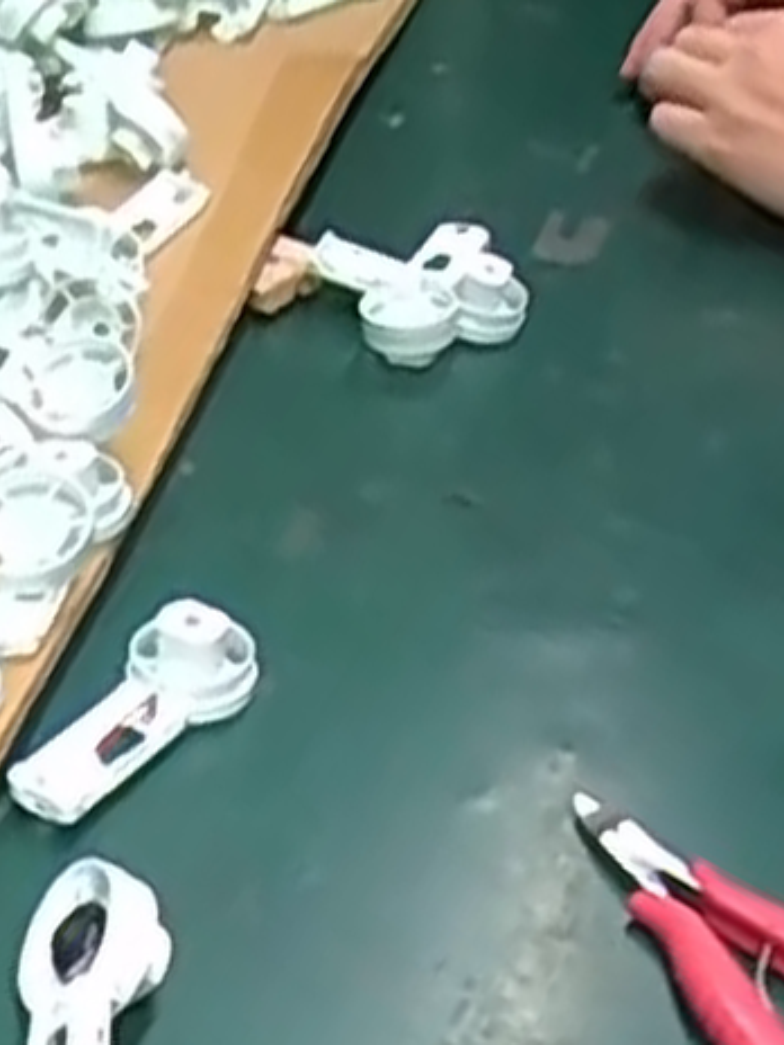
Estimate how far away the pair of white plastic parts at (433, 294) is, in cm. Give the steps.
Edges: (315, 275), (511, 263)
Actual span ≈ 8.5 cm
Span in pixels = sqrt((511 - 315)^2 + (275 - 263)^2) = 196 px
Focal length ≈ 1760 px
Distance from the camera = focal length * actual span / span in pixels = 1760 * 8.5 / 196 = 76.3 cm
